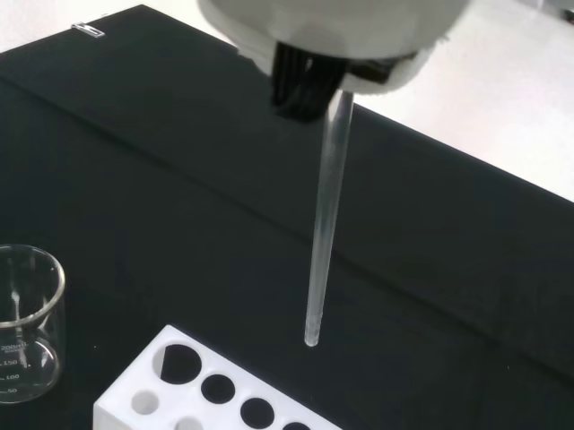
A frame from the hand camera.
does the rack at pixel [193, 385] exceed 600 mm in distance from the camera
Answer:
no
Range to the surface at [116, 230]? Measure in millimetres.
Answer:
The surface at [116, 230] sits about 541 mm away.
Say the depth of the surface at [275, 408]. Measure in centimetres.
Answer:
34.7 cm.
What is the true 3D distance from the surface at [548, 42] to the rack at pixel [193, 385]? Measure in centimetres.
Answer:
About 103.3 cm apart.
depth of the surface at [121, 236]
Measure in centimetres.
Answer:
53.8 cm from the camera.
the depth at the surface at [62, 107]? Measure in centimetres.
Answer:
Maybe 66.9 cm.
